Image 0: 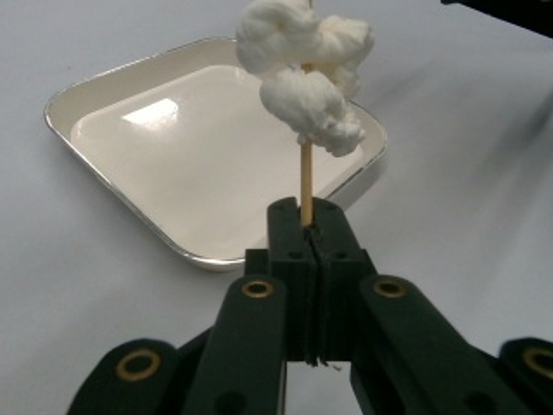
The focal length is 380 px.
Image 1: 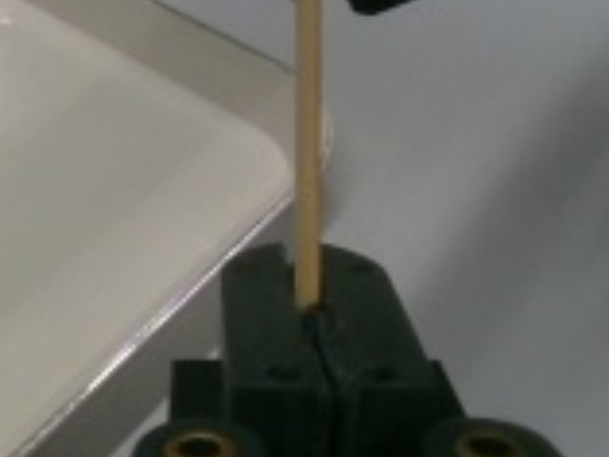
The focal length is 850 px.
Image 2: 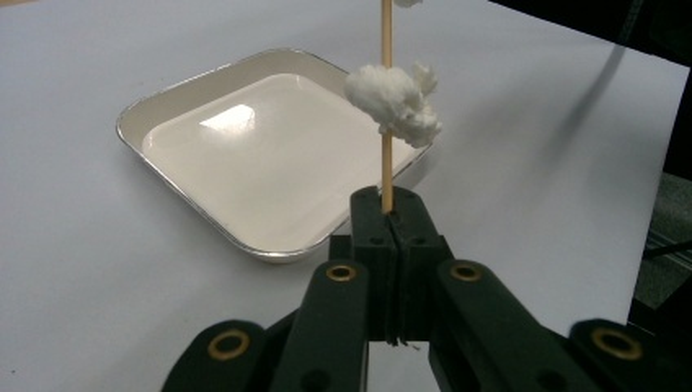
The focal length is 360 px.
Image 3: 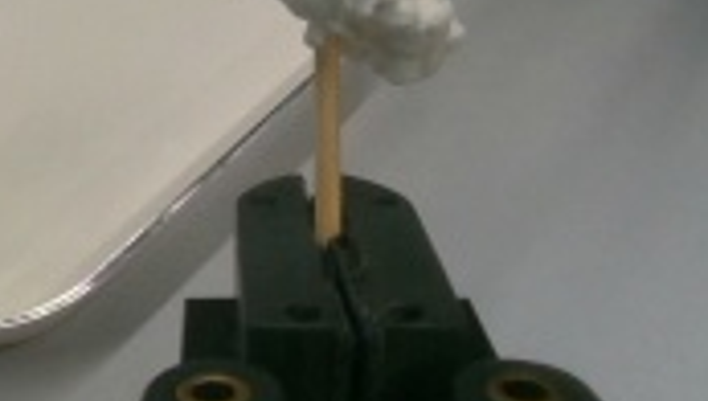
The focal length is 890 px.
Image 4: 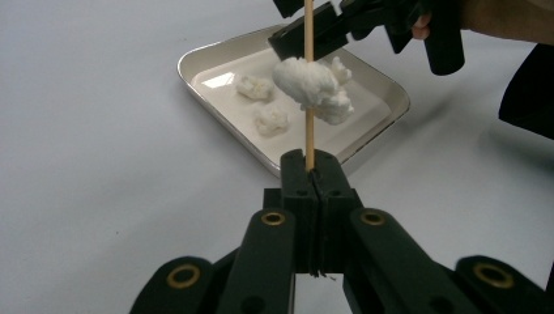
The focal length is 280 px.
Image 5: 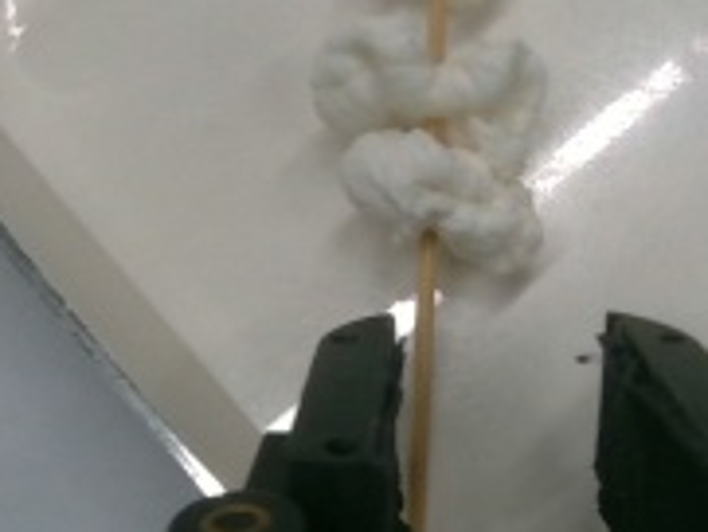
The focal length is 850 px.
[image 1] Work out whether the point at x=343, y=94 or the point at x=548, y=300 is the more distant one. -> The point at x=343, y=94
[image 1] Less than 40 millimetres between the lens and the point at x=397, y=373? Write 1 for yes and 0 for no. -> 0
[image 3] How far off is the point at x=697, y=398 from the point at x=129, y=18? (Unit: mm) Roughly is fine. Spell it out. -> One hundred fifty-one millimetres
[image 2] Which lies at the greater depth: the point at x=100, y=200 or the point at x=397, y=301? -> The point at x=100, y=200
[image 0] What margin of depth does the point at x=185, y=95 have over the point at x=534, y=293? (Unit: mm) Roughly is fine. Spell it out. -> Fifty-six millimetres
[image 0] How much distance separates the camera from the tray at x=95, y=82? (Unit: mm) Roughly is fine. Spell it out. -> Two hundred thirteen millimetres
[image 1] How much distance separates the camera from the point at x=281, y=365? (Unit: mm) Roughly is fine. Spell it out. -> Seventy-nine millimetres
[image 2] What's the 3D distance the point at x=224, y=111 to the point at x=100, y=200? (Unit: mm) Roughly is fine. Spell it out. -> Ninety-five millimetres
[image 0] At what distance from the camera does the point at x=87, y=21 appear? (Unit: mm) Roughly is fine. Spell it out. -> Two hundred ninety-one millimetres
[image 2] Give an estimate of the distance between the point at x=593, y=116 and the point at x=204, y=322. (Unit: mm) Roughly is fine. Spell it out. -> Three hundred twenty-eight millimetres
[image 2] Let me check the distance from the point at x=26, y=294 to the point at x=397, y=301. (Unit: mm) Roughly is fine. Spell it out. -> One hundred sixty-two millimetres
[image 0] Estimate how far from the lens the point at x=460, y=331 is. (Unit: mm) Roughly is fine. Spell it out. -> One hundred sixty-eight millimetres
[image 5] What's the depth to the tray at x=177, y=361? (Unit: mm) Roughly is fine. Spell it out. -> One hundred twenty-one millimetres
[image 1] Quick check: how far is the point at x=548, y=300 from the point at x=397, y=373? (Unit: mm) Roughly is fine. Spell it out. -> One hundred thirty-eight millimetres
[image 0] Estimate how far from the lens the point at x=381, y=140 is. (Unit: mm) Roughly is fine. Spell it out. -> Two hundred twenty-three millimetres
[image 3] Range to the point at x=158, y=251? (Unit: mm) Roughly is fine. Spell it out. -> One hundred seventy-six millimetres
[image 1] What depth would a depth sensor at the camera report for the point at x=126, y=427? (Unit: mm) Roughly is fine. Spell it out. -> One hundred sixty-eight millimetres
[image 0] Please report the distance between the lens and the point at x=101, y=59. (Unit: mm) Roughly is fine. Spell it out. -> Two hundred sixty millimetres
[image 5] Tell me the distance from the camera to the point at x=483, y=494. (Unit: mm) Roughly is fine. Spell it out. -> One hundred sixteen millimetres
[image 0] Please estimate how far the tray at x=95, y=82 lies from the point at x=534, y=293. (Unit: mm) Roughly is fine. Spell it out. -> Two hundred sixty millimetres
